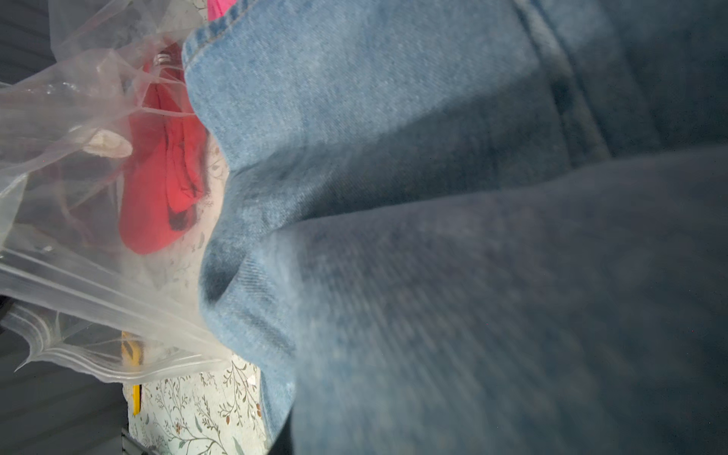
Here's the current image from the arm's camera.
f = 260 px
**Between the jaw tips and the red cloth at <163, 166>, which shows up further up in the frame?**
the red cloth at <163, 166>

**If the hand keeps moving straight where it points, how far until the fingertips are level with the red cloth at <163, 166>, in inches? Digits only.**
10.1

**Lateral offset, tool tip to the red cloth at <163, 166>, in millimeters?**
248 to the left

